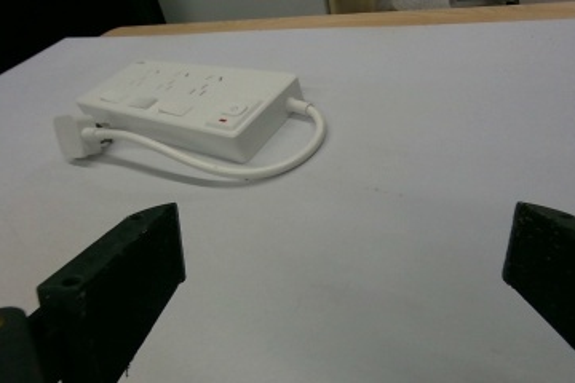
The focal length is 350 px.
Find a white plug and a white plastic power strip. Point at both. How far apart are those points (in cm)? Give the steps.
White plug: at (77, 147), depth ≈ 28.6 cm
White plastic power strip: at (211, 110), depth ≈ 26.7 cm
Gap across the image ≈ 12.0 cm
Depth gap = 28.6 - 26.7 = 1.9 cm
Total distance = √(gap across the image² + depth gap²) = √(12.0² + 1.9²) = 12.1 cm
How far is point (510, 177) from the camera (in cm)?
19.7
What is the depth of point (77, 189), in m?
0.27
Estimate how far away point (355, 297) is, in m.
0.17
